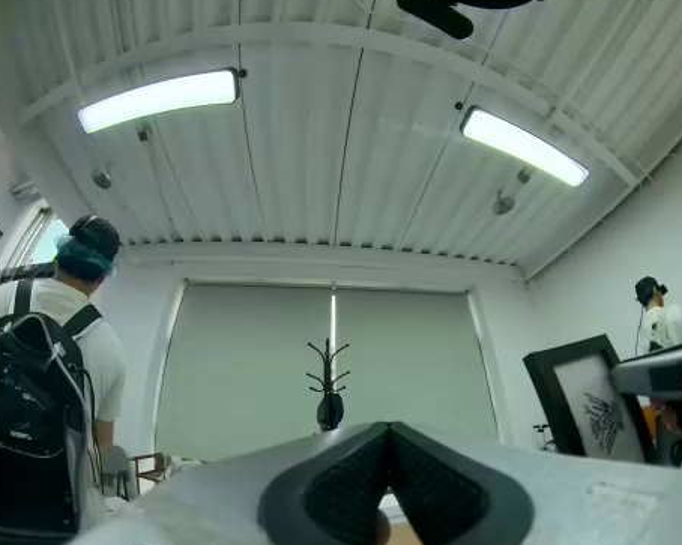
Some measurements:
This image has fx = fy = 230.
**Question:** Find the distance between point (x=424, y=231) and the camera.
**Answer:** 2.33 m

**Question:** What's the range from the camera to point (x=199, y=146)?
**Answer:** 1.58 m

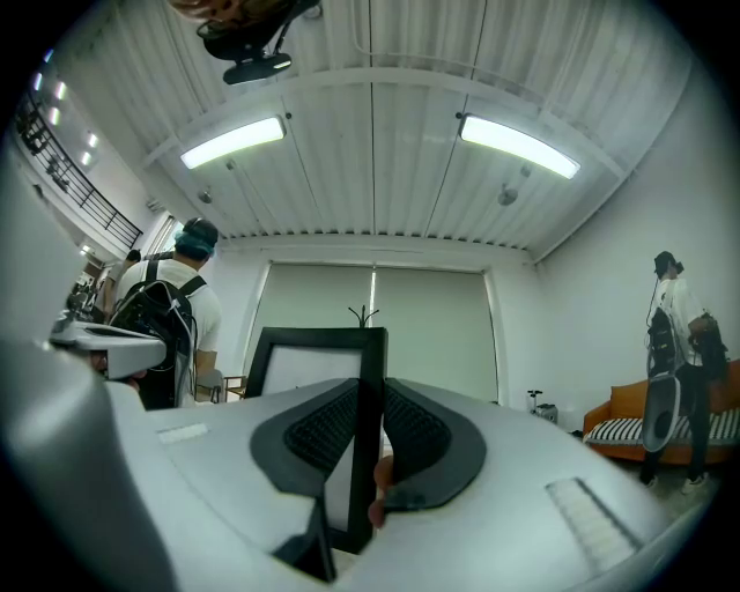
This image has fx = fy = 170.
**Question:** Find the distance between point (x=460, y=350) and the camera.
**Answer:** 2.07 m

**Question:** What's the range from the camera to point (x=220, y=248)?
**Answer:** 2.57 m

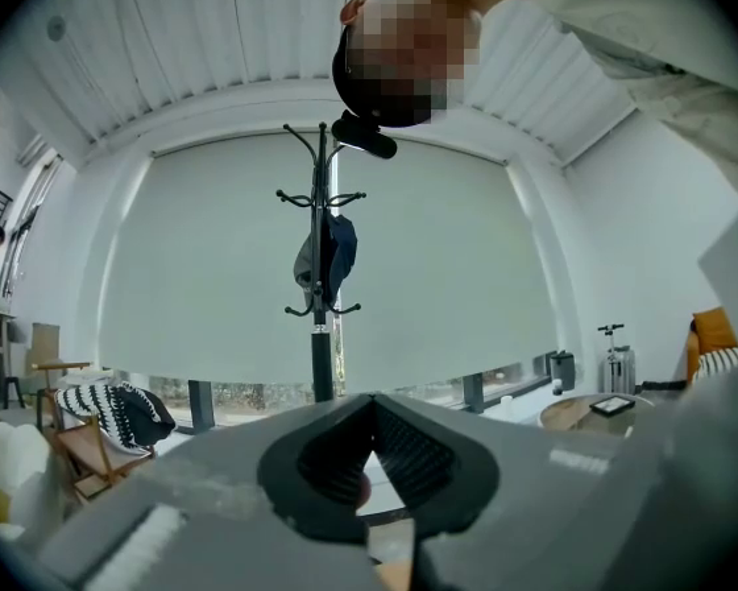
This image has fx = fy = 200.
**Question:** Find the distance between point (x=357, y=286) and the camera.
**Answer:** 1.08 m

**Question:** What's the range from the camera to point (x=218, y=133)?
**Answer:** 1.11 m

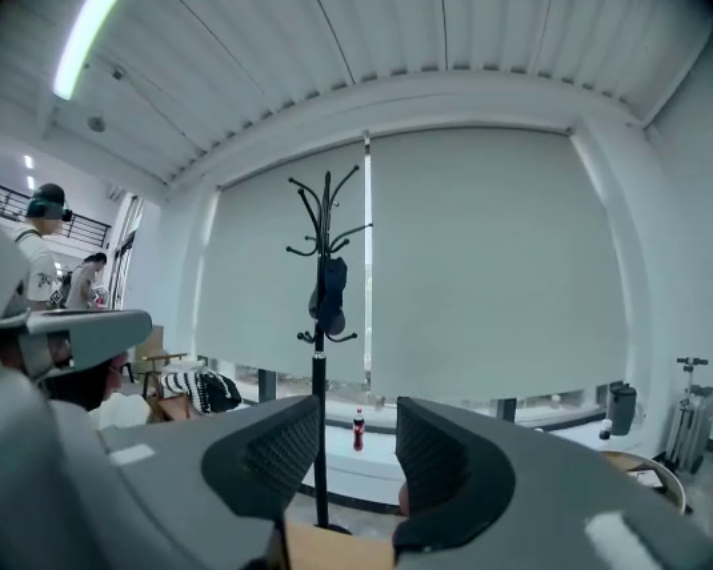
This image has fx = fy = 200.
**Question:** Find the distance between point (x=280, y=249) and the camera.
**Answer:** 1.49 m

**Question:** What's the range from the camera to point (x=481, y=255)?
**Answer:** 1.04 m

